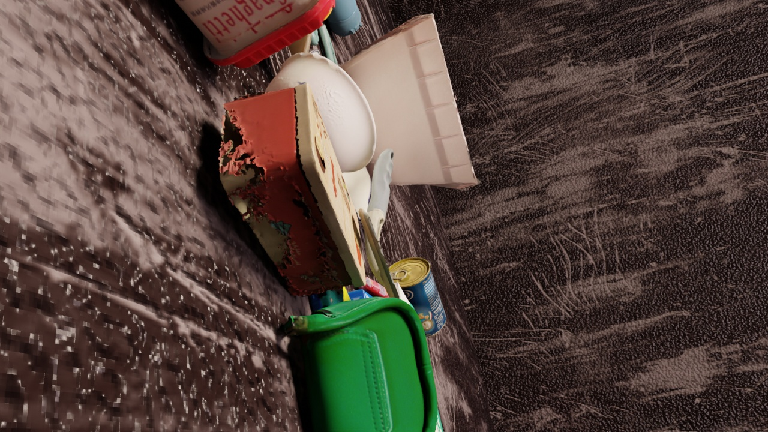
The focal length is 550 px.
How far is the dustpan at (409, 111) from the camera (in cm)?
79.7
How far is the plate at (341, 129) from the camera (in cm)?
65.2
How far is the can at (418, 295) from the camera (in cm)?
88.5
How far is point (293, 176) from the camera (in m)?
0.388
